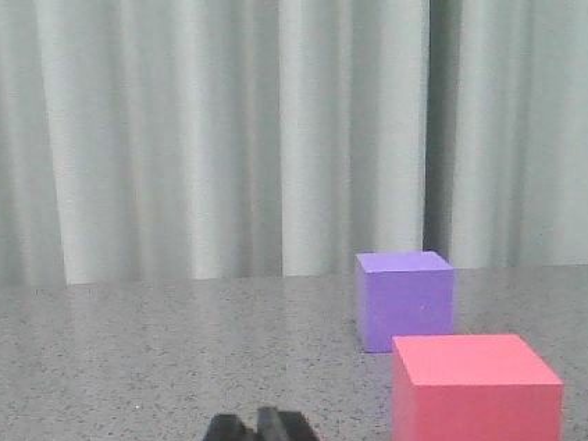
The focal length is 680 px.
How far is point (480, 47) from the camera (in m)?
0.657
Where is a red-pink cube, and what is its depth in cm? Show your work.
Pixel: (477, 399)
Opposite edges: (394, 423), (559, 423)
Apparent span = 559 - 394 = 165 px
Actual span ~ 7.4 cm
Distance from the camera = focal length * actual span / apparent span = 680 * 7.4 / 165 = 30.5 cm
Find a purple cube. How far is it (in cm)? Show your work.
Pixel: (406, 288)
Opposite edges: (357, 302), (451, 300)
Apparent span = sqrt((451 - 357)**2 + (302 - 300)**2) = 94 px
Actual span ~ 6.5 cm
Distance from the camera = focal length * actual span / apparent span = 680 * 6.5 / 94 = 47.0 cm
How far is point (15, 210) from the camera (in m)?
0.734
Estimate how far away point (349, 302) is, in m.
0.614
